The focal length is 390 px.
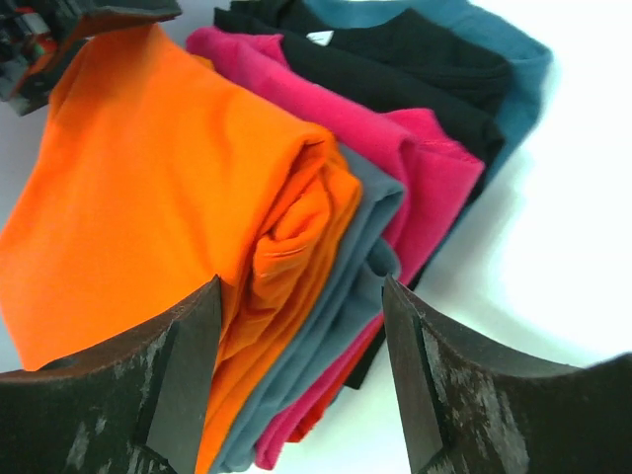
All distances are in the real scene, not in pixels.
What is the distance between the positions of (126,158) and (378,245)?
5.30 inches

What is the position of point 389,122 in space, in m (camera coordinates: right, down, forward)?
(0.032, -0.052, 0.175)

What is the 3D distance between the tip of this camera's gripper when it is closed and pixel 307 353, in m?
0.049

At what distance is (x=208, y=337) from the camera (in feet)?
0.419

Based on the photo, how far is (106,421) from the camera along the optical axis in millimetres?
68

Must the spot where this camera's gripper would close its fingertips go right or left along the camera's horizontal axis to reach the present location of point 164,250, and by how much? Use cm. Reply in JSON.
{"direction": "left", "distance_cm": 6.1}

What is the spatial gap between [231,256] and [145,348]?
2.40 inches

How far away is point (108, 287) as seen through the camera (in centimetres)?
18.6

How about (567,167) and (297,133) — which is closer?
(297,133)

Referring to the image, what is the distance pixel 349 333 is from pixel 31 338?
17.3 cm

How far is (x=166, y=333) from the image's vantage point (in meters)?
0.095

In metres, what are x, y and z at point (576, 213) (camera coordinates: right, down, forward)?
(0.124, -0.012, 0.185)

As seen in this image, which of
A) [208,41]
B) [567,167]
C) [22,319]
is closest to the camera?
[567,167]

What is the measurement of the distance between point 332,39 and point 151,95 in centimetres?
13.4

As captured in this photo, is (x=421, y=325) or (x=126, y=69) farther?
(x=126, y=69)

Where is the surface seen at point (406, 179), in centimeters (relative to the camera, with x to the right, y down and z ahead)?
(3.9, -2.6, 17.1)

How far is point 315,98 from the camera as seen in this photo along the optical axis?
20.1 cm

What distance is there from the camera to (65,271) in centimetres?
20.3

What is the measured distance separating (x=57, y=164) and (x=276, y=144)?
0.513ft

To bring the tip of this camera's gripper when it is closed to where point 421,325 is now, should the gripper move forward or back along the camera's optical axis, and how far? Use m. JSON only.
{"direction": "back", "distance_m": 0.049}

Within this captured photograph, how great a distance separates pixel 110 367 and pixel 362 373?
18.9 cm

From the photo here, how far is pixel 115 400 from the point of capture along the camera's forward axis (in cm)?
7.1

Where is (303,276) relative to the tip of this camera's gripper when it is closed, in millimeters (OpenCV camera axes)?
(0, -4, 13)

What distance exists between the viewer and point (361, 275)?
17.2 cm

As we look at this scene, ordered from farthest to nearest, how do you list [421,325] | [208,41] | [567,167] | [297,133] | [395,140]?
[208,41] > [567,167] > [395,140] > [297,133] > [421,325]

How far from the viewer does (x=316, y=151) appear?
15.0 centimetres
